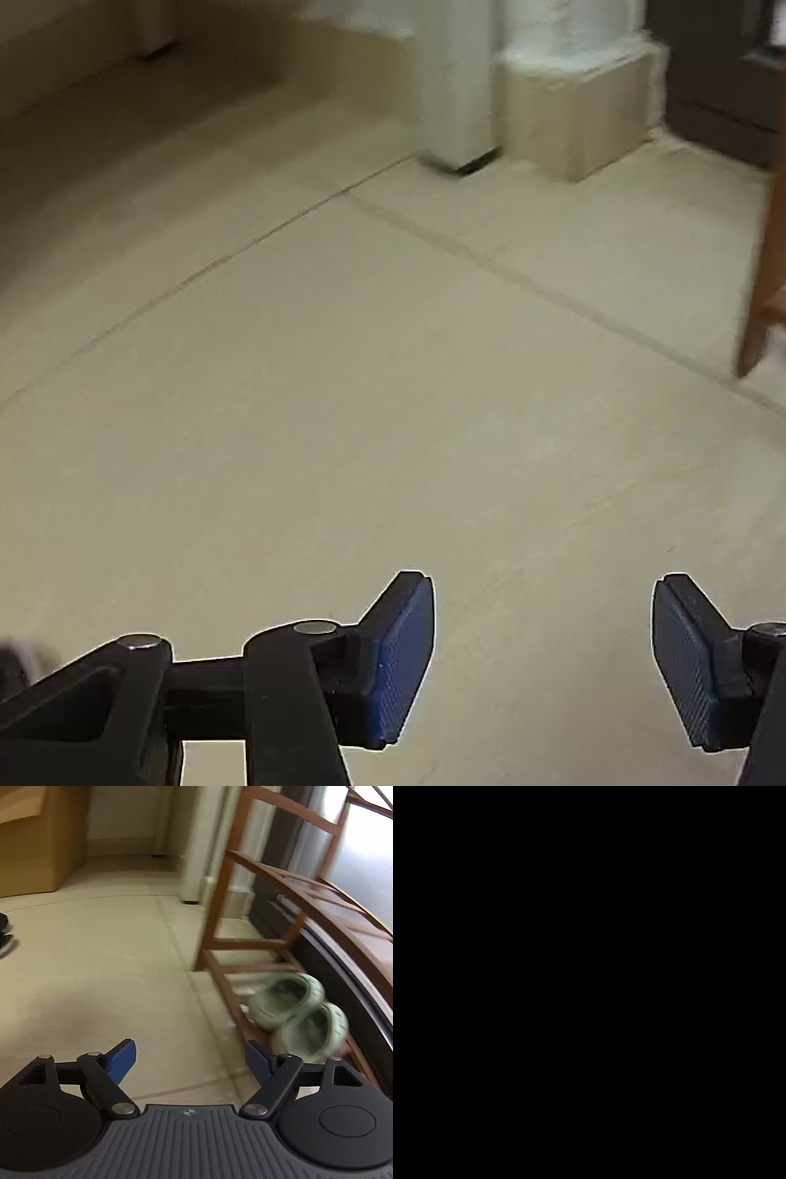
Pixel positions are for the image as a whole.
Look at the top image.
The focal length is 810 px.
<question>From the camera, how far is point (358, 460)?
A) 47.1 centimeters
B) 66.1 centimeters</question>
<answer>A</answer>
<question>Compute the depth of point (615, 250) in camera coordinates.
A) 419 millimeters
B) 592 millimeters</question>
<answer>B</answer>
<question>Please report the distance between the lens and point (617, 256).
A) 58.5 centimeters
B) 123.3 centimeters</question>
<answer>A</answer>
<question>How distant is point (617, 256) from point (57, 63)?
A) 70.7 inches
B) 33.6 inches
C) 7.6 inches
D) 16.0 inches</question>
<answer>B</answer>
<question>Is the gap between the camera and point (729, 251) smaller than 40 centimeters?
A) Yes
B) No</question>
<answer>B</answer>
